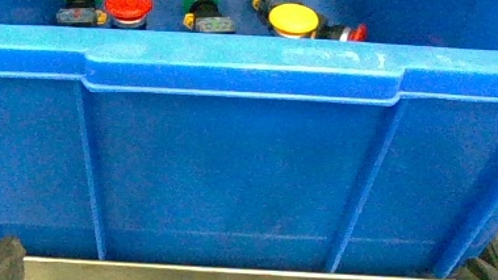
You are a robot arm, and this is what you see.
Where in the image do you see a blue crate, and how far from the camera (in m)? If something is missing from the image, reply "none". (216, 72), 0.191 m
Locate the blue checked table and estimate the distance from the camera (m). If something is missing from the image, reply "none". none
